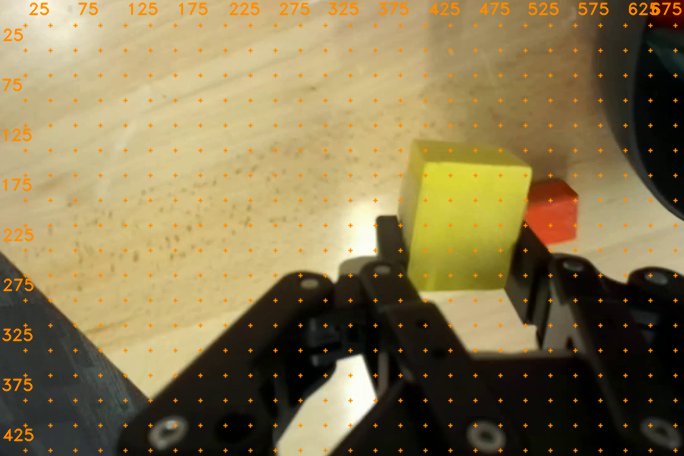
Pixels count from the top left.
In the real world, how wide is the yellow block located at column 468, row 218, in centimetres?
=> 4.1 centimeters
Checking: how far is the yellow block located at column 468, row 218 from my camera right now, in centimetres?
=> 14.8 centimeters
